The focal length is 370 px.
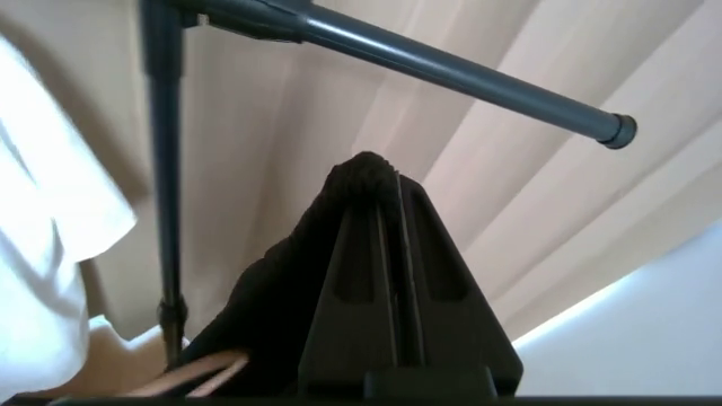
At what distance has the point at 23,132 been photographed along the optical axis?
40.0 cm

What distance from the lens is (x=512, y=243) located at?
0.793 m

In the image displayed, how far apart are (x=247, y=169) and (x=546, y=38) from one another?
47.6 cm

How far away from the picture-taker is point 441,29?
45.1 cm

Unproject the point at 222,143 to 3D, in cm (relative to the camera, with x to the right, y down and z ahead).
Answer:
(-21.5, -9.1, 56.3)

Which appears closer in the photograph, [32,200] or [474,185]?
[32,200]

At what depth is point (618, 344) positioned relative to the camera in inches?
34.90

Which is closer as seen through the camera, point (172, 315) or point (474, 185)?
point (172, 315)

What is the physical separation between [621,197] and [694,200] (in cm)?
15.4

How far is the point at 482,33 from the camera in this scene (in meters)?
0.458

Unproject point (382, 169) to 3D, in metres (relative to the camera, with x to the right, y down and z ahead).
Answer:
(0.006, -0.010, 0.113)

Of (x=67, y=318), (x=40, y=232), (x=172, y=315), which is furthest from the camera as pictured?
(x=67, y=318)

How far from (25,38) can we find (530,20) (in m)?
0.596

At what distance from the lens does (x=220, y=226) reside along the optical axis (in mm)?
719

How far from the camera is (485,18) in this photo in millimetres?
447

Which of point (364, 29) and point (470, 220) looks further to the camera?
point (470, 220)

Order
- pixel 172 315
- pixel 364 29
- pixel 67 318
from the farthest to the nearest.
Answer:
pixel 67 318 > pixel 172 315 > pixel 364 29

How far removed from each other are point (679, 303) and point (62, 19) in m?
1.171

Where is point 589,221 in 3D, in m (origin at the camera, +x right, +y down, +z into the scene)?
(0.461, 0.039, 0.746)

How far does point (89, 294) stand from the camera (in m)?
0.819

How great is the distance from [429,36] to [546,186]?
36.7cm

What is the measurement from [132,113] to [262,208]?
0.862 ft

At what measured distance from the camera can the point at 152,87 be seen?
8.25 inches
